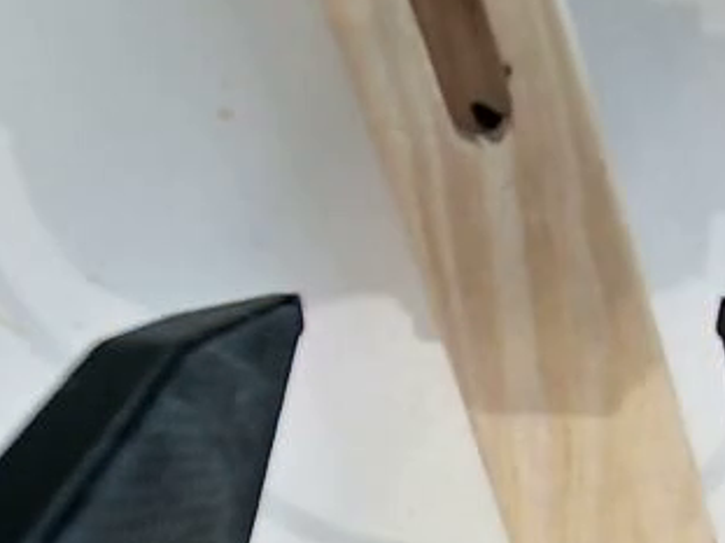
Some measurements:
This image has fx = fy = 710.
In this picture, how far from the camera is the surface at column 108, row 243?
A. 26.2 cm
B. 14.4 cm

B

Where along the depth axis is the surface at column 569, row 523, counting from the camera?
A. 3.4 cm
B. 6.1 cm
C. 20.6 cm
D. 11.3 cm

D

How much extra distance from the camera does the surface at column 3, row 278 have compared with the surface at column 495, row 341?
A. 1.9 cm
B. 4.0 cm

B

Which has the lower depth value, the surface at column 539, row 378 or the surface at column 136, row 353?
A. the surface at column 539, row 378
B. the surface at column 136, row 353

B

